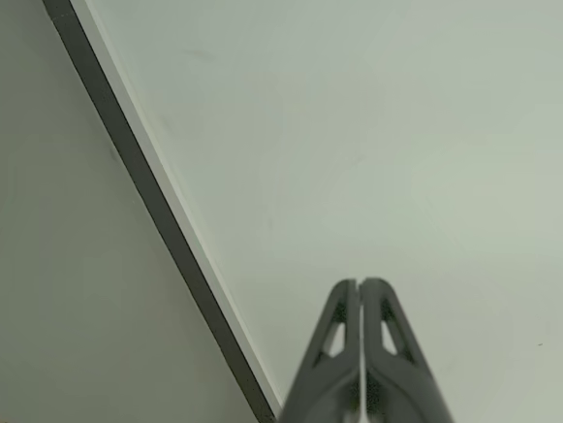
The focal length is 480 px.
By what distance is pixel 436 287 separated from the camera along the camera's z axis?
77.3 cm

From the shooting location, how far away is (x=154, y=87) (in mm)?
759

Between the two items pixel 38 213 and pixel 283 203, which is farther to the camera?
pixel 283 203

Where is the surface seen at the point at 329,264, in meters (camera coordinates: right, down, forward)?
(0.085, 0.092, 0.807)

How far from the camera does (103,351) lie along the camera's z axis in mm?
687

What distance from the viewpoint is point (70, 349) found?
2.087 feet

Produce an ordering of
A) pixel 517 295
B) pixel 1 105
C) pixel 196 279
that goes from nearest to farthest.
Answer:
pixel 1 105
pixel 517 295
pixel 196 279

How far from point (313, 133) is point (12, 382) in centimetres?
50.0

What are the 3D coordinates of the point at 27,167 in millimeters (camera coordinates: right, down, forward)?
(-322, -55, 655)

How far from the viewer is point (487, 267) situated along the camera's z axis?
0.734 m

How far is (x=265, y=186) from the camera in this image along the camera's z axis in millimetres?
780

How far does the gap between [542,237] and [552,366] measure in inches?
10.60

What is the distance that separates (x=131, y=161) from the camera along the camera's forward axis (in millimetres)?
819

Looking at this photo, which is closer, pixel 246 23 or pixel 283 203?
pixel 246 23

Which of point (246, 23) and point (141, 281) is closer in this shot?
point (246, 23)

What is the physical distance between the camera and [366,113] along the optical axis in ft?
2.265

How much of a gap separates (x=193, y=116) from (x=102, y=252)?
245 mm

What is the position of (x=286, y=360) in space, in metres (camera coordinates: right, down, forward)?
(0.011, 0.296, 0.920)

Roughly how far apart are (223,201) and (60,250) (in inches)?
10.00

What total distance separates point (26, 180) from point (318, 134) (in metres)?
0.393

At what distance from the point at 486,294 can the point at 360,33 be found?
0.461 m

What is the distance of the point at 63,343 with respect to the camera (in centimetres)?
63.1

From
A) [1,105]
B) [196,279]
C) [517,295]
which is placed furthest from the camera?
[196,279]
